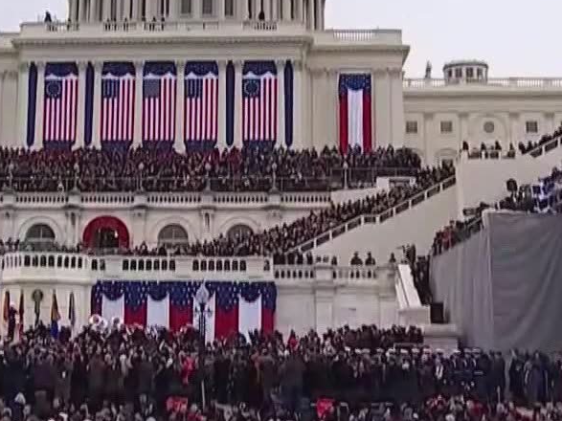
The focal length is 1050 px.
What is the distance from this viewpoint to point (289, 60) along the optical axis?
70.2 metres

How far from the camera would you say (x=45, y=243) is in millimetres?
40495

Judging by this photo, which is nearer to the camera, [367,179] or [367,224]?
[367,224]

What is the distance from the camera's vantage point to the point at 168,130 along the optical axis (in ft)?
221

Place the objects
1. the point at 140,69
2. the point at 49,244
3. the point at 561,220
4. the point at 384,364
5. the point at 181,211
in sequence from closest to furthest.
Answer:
the point at 384,364 < the point at 561,220 < the point at 49,244 < the point at 181,211 < the point at 140,69

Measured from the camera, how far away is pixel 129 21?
7568 centimetres

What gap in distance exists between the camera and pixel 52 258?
117ft

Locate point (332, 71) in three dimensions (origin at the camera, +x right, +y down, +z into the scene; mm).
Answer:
(3608, -9907, 74091)

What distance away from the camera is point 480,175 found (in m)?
45.1

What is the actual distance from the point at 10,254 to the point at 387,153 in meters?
28.3

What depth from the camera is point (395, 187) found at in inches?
1977

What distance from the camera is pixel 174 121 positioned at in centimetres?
6765

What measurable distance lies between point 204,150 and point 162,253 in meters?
26.2

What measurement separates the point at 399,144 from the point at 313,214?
26018 millimetres

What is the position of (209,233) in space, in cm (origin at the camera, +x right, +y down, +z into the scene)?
(-342, 106, 4950)

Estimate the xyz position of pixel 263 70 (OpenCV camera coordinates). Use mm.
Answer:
(-1187, -9350, 69260)

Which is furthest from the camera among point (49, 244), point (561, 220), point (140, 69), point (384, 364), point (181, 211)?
point (140, 69)

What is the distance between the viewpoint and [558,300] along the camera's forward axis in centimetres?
2972

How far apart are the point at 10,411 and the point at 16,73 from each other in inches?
2257

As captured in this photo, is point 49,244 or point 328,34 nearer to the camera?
point 49,244

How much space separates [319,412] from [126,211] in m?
32.0

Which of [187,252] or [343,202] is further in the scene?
[343,202]

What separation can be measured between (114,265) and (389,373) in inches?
609
